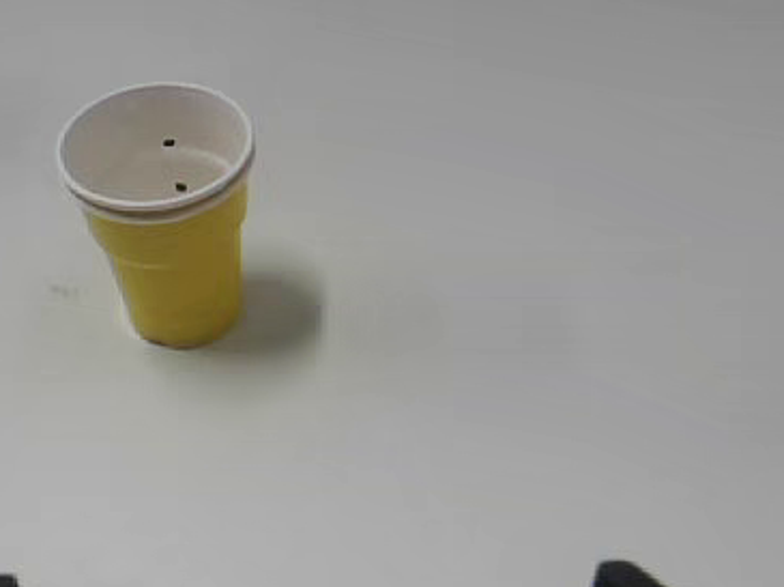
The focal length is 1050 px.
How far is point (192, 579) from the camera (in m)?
0.361
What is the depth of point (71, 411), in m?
0.407
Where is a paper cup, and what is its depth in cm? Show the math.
Location: (155, 155)
Edges: (155, 84), (155, 340)
Span in pixels = 340 - 84 = 256 px
True span: about 9.7 cm
Depth = focal length * true span / span in pixels = 1050 * 9.7 / 256 = 39.8 cm
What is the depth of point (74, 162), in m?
0.381
